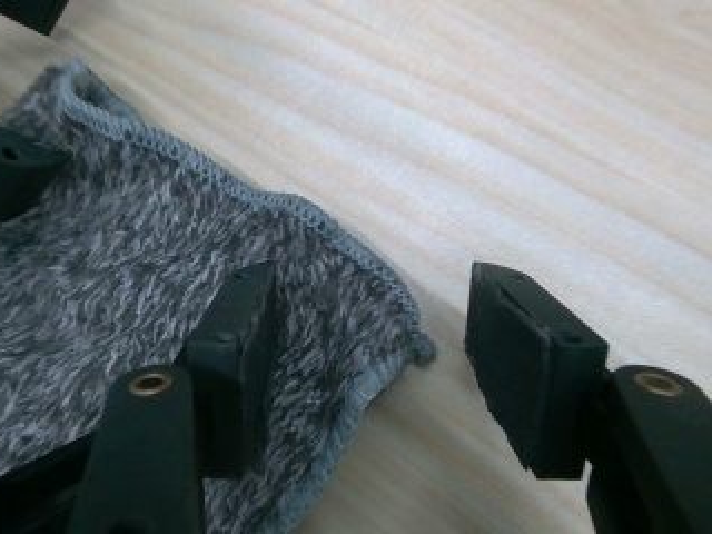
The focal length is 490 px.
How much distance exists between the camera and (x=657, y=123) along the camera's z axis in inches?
5.19

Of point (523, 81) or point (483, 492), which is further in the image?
point (523, 81)

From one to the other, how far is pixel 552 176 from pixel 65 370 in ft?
0.407

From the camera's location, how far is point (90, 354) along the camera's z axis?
0.097 m

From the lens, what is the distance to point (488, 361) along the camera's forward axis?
89mm

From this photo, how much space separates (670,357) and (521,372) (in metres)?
0.060

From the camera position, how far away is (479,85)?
5.41 inches

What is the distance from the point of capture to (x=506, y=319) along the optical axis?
0.082m

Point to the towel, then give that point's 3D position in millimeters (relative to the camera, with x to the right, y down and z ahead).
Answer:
(83, 301), at (-59, 8, 102)

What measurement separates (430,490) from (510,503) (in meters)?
0.017

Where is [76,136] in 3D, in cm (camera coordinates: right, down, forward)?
(-6.9, -3.2, 11.5)

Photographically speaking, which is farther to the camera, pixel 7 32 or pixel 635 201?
pixel 7 32

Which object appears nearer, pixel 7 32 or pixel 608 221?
pixel 608 221

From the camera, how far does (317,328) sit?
0.317ft

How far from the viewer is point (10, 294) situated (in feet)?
0.356

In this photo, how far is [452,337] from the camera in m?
0.118

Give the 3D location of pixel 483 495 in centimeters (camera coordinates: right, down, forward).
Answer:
(2.8, 5.0, 10.7)

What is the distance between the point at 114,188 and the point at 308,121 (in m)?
0.055
